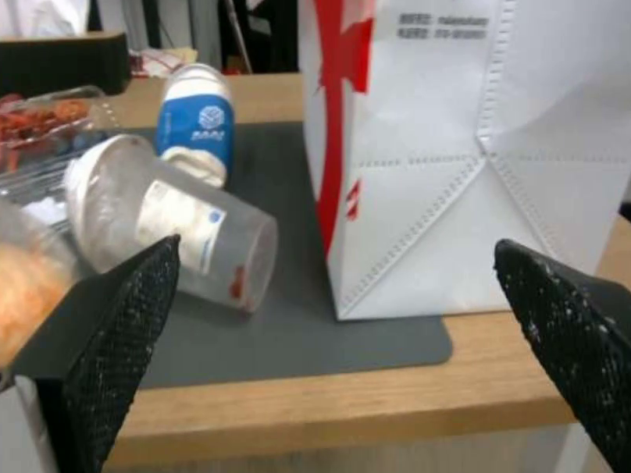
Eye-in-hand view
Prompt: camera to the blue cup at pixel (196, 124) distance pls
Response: It's 436 mm away.

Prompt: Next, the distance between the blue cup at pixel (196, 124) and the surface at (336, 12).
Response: It's about 242 mm.

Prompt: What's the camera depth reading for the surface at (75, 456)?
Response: It's about 73 mm away.

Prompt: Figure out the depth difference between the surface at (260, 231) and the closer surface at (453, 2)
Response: The surface at (260, 231) is farther by 71 mm.

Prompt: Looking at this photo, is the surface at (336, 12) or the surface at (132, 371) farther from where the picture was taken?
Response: The surface at (336, 12) is further.

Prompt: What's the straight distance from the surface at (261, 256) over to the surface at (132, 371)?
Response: Just about 195 mm.

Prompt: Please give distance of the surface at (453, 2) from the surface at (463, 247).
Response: ~121 mm

